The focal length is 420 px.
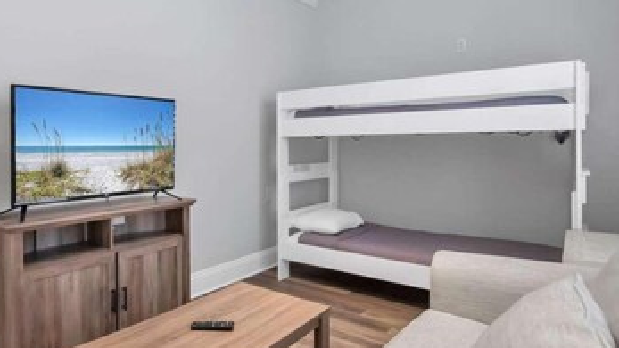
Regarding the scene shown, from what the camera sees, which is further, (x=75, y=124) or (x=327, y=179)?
(x=327, y=179)

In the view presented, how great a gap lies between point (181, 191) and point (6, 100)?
1237 mm

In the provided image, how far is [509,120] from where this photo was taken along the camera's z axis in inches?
105

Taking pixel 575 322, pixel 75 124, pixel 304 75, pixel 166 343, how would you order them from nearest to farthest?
1. pixel 575 322
2. pixel 166 343
3. pixel 75 124
4. pixel 304 75

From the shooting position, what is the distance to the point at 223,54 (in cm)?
313

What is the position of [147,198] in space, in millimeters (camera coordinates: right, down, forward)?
(-1021, 152, 2447)

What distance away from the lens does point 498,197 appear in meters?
3.50

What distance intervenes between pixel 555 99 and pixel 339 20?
2094 millimetres

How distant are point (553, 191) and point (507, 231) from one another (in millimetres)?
419

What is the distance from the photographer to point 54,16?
2.00 m

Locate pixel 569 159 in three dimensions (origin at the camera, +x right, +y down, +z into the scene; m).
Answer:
(1.72, -0.12, 3.26)

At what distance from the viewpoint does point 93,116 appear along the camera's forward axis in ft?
6.58

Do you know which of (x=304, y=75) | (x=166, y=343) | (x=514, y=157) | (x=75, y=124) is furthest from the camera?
(x=304, y=75)

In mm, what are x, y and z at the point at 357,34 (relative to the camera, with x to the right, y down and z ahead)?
(407, -1334, 4027)

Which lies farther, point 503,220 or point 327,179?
point 327,179

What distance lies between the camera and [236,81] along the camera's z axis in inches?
128

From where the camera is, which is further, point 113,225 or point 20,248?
point 113,225

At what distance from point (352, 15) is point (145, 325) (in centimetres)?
340

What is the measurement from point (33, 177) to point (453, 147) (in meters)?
3.05

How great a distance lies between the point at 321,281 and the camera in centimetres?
343

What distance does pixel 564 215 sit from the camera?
3.32m

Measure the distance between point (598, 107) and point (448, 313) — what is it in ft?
7.15

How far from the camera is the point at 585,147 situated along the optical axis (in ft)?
10.7
